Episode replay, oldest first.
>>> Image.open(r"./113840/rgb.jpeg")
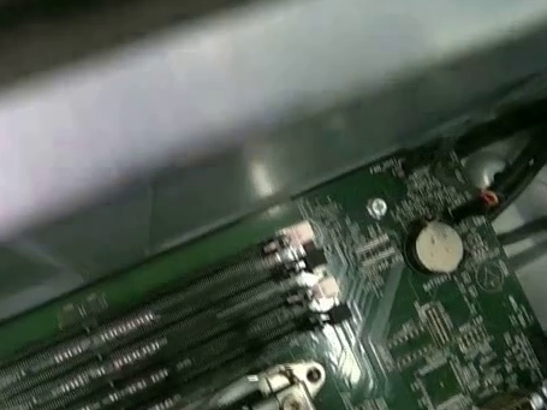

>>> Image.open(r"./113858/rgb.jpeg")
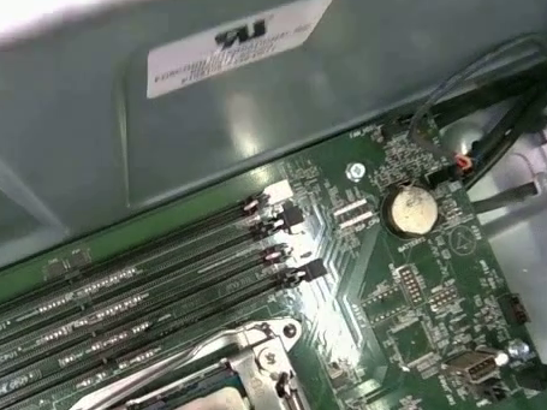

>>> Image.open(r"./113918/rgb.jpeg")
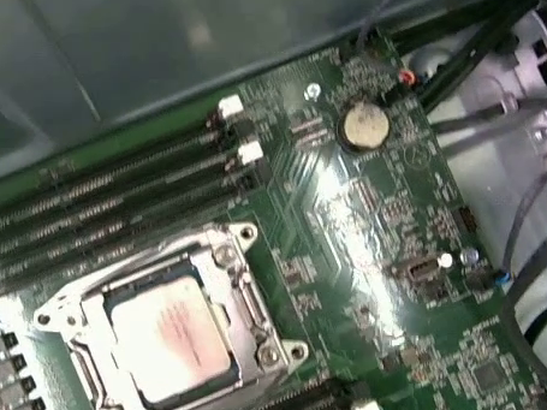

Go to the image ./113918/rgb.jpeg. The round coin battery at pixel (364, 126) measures 2.0 cm across.
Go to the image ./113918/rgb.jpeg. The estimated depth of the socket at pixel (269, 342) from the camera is 20.1 cm.
